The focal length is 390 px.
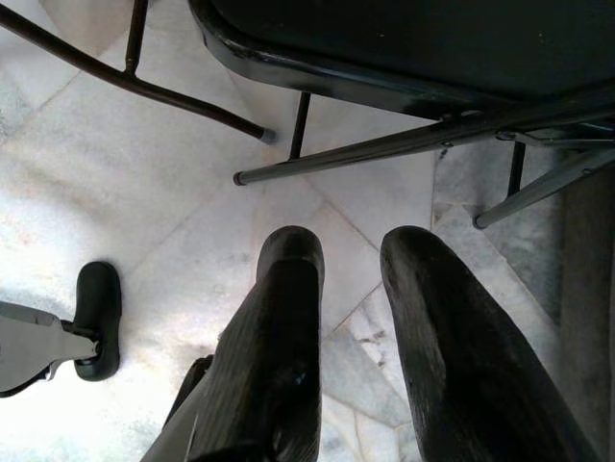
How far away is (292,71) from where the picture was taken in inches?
10.51

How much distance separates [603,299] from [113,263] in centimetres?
73.0

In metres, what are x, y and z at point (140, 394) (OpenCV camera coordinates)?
(-0.279, 0.277, 0.645)

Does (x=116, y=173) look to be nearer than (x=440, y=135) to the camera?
No

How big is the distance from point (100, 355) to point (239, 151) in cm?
40.0

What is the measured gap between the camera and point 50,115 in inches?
26.19

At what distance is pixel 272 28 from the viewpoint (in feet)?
0.846

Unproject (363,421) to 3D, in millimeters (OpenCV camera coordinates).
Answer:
(94, 326, 653)

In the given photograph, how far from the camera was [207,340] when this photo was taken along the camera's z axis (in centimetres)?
65.1

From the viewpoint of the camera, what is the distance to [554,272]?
2.193 ft

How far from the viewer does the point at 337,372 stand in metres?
0.656

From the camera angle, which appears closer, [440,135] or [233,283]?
[440,135]

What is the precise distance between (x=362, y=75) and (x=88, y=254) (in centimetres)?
58.8

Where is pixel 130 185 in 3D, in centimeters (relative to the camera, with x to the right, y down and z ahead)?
(-30.4, -7.3, 66.1)

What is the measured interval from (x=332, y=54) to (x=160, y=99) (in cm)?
37.8

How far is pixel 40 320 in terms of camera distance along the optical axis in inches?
18.87

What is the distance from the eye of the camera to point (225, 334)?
0.073 metres

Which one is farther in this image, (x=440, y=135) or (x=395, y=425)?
(x=395, y=425)

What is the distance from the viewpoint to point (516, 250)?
0.669 meters

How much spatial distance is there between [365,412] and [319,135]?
0.477m

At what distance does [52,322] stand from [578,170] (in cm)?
62.4
